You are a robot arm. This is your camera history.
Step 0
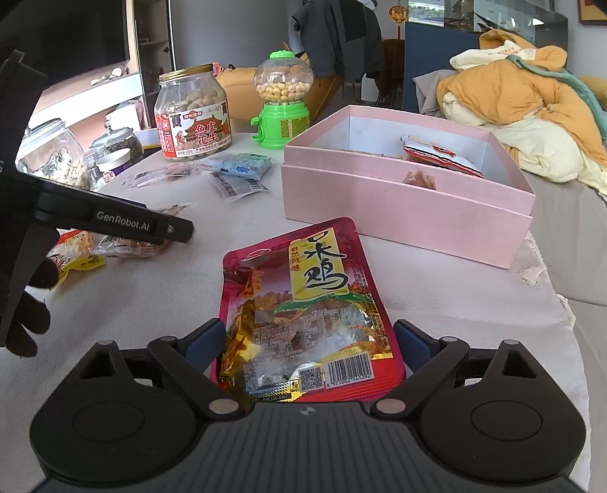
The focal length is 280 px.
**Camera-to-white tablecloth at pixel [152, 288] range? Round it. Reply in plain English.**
The white tablecloth at pixel [152, 288] has a depth from the camera of 19 cm.

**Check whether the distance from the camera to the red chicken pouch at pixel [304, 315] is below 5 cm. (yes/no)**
no

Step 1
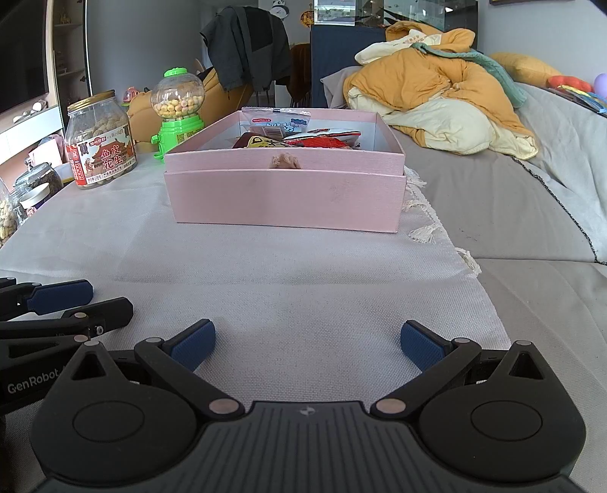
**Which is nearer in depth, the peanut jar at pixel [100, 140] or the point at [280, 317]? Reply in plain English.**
Between the point at [280, 317] and the peanut jar at pixel [100, 140], the nearer to the camera turns out to be the point at [280, 317].

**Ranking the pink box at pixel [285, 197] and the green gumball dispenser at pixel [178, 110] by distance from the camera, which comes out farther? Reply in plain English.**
Comparing how far the pink box at pixel [285, 197] and the green gumball dispenser at pixel [178, 110] are from the camera, the farther is the green gumball dispenser.

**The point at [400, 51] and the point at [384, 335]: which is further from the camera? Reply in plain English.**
Comparing how far the point at [400, 51] and the point at [384, 335] are from the camera, the farther is the point at [400, 51].

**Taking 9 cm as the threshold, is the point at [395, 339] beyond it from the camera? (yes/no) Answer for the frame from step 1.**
yes

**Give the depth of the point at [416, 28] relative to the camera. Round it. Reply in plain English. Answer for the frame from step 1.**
The range from the camera to the point at [416, 28] is 97 cm.

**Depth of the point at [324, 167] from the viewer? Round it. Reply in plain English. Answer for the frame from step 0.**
The point at [324, 167] has a depth from the camera of 21 cm.

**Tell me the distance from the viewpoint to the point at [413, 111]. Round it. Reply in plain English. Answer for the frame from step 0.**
Seen from the camera, the point at [413, 111] lies at a depth of 134 cm.

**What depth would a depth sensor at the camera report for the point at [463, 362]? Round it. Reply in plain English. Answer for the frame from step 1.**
The scene depth at the point at [463, 362] is 7 cm.

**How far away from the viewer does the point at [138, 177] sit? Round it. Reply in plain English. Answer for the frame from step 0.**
Looking through the camera, the point at [138, 177] is about 35 cm away.

